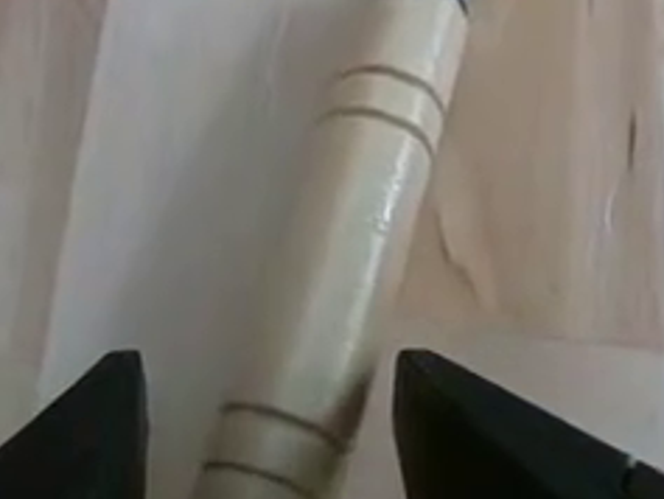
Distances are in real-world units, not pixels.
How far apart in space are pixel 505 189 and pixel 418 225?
0.015 meters

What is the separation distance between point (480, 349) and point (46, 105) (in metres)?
0.071

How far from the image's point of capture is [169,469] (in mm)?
116

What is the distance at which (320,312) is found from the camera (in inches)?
4.44

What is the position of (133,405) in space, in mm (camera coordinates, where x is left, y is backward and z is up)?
(20, -89, -15)

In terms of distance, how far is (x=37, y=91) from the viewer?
13.1 cm

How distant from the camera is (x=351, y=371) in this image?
0.369ft

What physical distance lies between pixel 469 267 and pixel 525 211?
0.042 ft

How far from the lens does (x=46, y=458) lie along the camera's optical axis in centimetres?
7.4

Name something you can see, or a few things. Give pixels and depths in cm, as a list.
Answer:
- thin wooden-handled hand rake (354, 166): 12.0 cm

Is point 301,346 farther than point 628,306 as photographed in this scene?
No

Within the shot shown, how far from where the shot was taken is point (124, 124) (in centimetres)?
13.1

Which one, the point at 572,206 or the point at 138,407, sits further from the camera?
the point at 572,206

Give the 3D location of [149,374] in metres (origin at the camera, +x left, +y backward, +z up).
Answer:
(0.024, -0.120, -0.017)

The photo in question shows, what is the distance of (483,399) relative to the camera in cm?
9.3

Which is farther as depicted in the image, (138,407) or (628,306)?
(628,306)

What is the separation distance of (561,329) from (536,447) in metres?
0.053

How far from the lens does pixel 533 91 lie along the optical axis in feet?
0.477
